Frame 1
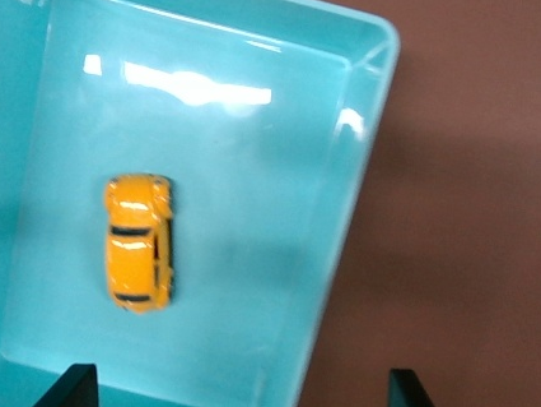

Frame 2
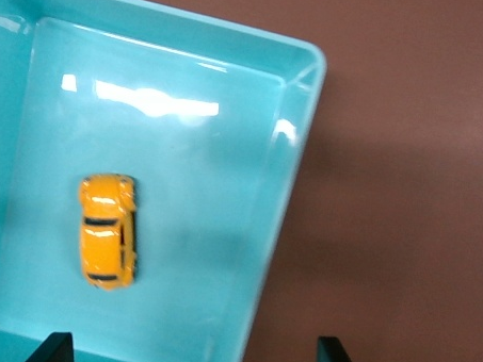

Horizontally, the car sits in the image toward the left.
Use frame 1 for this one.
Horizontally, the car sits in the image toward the left.
